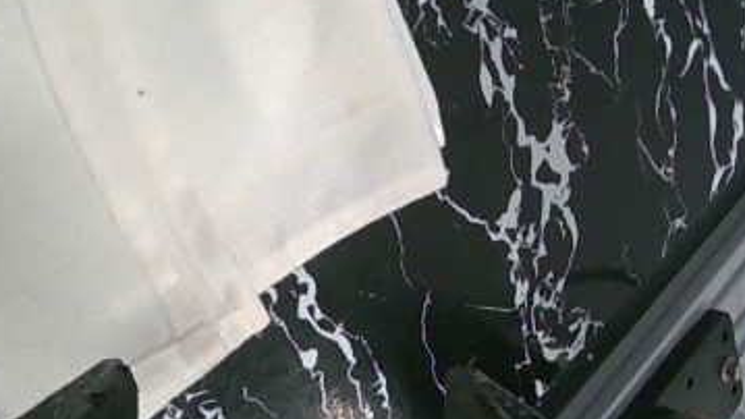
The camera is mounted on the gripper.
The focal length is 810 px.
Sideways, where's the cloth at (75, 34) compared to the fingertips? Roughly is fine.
For the cloth: 58 millimetres to the left.
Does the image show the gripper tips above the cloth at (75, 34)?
No.
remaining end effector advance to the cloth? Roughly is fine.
The cloth: 101 millimetres.
